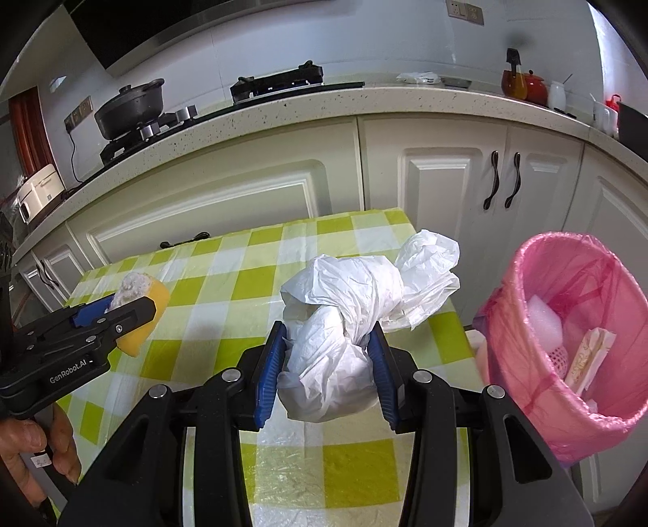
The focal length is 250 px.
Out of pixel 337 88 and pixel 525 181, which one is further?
pixel 525 181

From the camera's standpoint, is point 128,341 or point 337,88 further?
point 337,88

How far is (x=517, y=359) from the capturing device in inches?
5.66

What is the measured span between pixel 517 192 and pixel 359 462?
0.57m

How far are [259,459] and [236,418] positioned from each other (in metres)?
0.15

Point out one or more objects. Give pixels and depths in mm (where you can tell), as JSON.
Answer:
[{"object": "knotted white plastic bag", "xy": [348, 320], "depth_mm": 104}, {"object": "pink-lined trash bin", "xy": [563, 348]}]

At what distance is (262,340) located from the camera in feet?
0.82

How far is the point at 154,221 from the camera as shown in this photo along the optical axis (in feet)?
1.38

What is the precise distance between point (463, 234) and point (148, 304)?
1.836ft

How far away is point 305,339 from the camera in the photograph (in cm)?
9.9

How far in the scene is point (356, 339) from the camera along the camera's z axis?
0.343ft

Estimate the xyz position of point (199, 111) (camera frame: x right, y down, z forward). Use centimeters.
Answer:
(-48.8, -60.4, 73.4)

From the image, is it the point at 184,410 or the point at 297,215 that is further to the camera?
the point at 297,215

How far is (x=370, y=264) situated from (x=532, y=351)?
13.6 centimetres

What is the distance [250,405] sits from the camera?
6.6 cm

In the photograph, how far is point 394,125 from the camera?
0.34 m

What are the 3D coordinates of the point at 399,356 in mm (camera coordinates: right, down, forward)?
(29, 34, 90)

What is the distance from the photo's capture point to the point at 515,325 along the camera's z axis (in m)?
0.15
